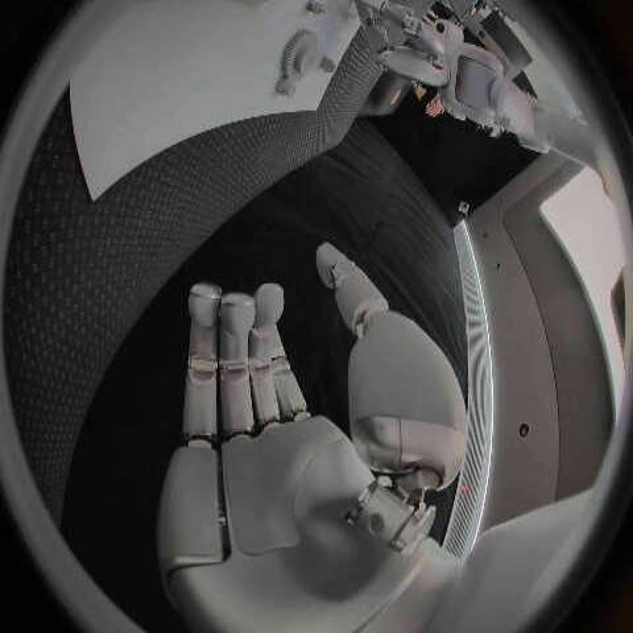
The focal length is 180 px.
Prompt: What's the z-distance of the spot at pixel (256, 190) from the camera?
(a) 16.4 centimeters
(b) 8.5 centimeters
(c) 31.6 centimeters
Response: c

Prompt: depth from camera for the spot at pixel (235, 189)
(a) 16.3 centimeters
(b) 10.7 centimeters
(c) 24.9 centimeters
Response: c

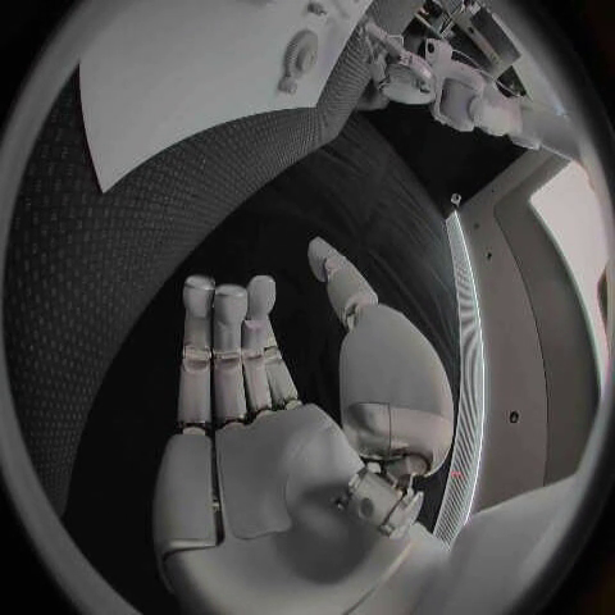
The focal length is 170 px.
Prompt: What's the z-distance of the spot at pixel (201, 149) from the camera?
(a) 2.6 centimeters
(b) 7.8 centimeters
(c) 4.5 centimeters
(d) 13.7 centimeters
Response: d

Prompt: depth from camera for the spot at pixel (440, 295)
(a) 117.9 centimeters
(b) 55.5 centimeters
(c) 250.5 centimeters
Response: a

